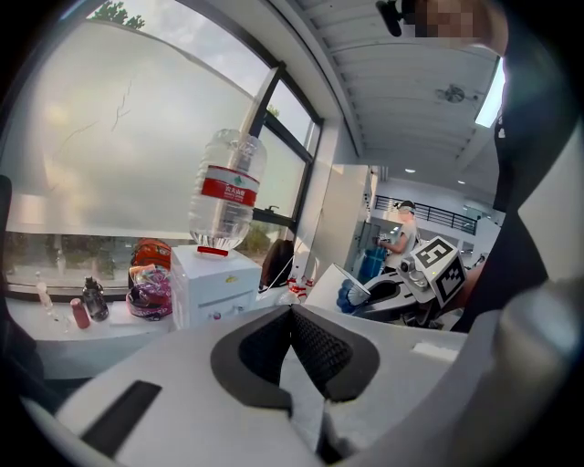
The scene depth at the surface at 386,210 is 5.80 meters.
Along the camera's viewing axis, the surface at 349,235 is 1.36 meters out.
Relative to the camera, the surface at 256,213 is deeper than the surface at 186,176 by 0.51 meters.
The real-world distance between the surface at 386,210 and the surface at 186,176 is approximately 7.35 meters.
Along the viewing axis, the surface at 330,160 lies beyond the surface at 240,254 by 0.92 meters.
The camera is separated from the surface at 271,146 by 1.14 meters.
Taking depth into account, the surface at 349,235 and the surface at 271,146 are 1.17 meters apart.
